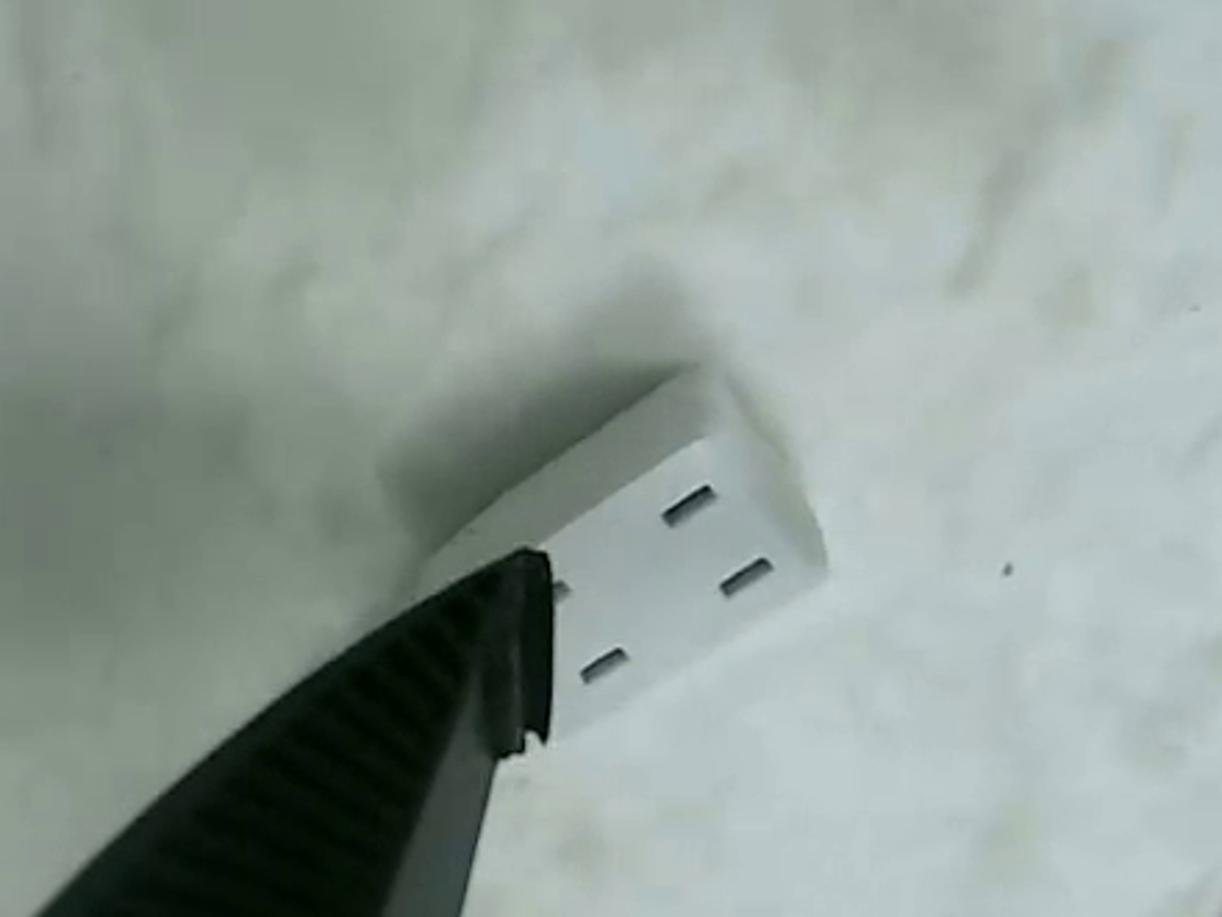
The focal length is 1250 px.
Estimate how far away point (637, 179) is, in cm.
15.5
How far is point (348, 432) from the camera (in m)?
0.168
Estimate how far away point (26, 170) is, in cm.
15.5
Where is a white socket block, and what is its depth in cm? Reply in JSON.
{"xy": [659, 554], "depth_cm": 15.6}
